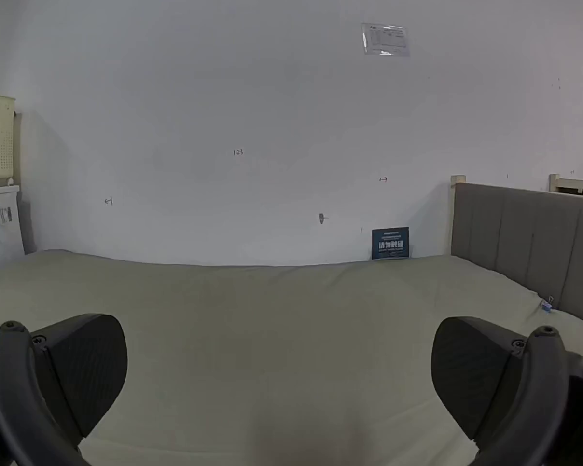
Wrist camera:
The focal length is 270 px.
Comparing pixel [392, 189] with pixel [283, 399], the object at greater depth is pixel [392, 189].
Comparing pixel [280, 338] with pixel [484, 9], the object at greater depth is pixel [484, 9].
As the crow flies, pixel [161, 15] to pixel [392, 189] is 1329 mm.
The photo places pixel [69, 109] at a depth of 966 mm.
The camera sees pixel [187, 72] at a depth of 963 mm.
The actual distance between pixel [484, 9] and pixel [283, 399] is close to 1895 mm.
